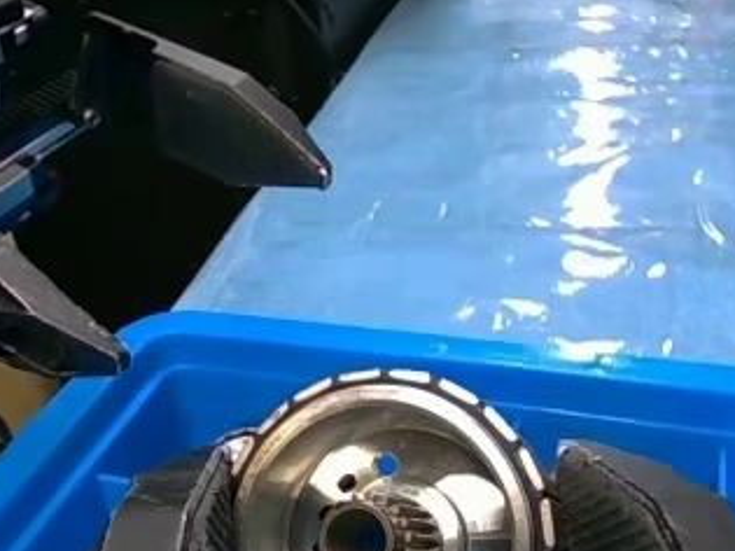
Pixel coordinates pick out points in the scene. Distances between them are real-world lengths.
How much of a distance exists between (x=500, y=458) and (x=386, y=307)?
0.992ft

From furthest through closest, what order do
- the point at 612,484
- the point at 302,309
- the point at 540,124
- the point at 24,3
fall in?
the point at 540,124 > the point at 302,309 > the point at 24,3 > the point at 612,484

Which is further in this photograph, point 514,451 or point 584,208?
point 584,208

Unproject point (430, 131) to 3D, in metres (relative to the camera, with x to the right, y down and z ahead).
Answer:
(0.039, -0.088, 0.591)

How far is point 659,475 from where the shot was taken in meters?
0.09

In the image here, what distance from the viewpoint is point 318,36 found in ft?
2.41

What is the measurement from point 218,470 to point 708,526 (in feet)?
0.15

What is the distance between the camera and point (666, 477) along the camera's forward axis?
8.5 centimetres

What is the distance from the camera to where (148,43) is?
215 mm

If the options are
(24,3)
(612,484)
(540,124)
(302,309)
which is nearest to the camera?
(612,484)

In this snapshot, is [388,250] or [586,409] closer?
[586,409]

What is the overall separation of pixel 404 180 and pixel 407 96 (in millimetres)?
157

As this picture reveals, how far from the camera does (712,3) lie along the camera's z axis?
80.9 centimetres

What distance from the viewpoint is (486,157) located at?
54.4cm

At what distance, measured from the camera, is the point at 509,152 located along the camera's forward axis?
549 mm

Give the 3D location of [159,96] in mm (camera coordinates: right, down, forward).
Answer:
(-49, -41, 216)

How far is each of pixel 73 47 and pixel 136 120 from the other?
0.075 feet

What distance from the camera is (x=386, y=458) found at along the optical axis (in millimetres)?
100

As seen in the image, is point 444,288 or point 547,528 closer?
point 547,528

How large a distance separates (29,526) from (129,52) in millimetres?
118

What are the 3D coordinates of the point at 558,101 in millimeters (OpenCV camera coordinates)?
(123, -111, 623)

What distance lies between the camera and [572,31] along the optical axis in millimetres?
772
